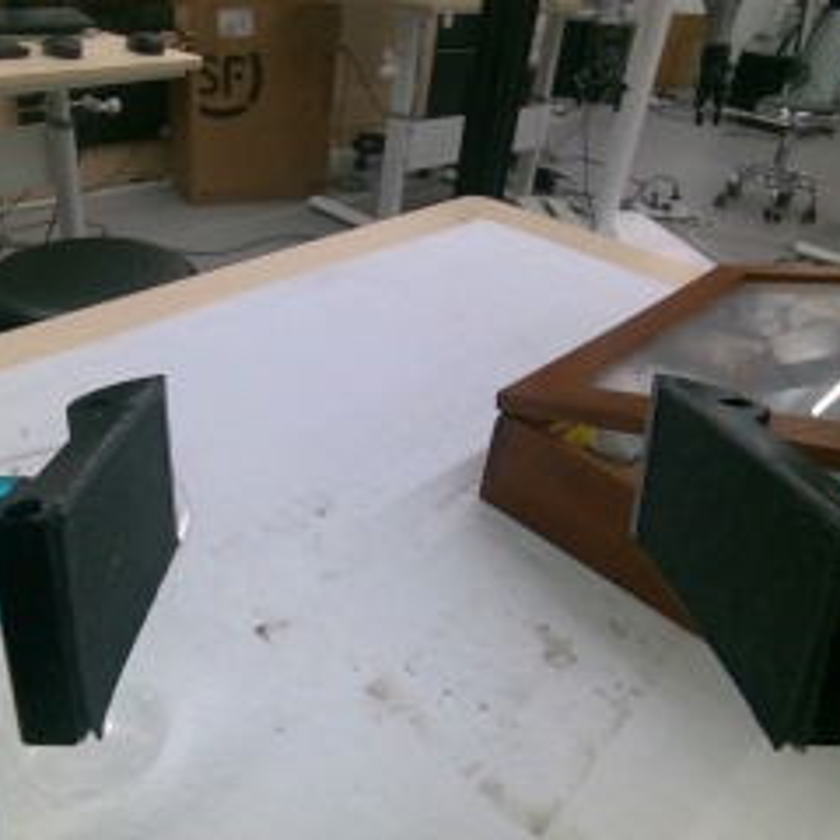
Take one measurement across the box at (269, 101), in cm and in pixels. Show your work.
True span: about 53.3 cm
Edges: (173, 101), (330, 101)
Apparent span = 330 - 173 = 157 px
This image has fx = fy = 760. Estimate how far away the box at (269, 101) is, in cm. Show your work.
Depth = focal length * true span / apparent span = 760 * 53.3 / 157 = 258.0 cm
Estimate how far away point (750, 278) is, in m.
0.496
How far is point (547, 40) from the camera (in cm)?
246.8
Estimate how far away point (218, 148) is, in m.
2.542
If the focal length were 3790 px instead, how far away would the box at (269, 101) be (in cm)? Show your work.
Depth = focal length * true span / apparent span = 3790 * 53.3 / 157 = 1286.7 cm
